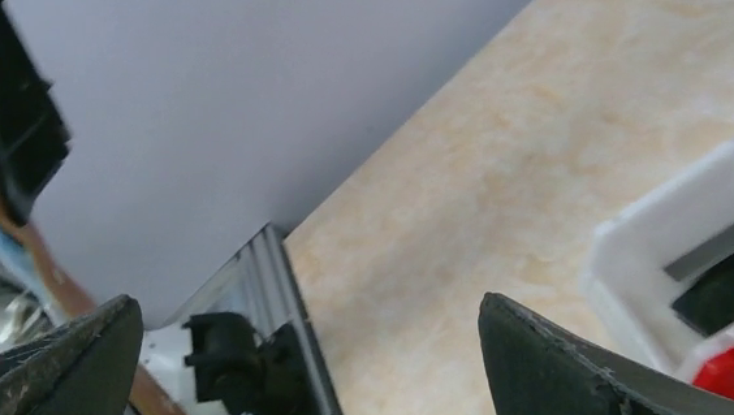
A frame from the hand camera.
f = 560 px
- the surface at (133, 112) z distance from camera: 71.7 centimetres.
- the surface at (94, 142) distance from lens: 72.1 centimetres.
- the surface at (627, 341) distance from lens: 40.4 centimetres.
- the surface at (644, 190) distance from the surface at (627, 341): 15.6 centimetres.
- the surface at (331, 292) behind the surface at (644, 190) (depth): 19.4 centimetres.
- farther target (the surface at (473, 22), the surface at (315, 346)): The surface at (473, 22).
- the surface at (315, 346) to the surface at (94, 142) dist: 39.5 centimetres.
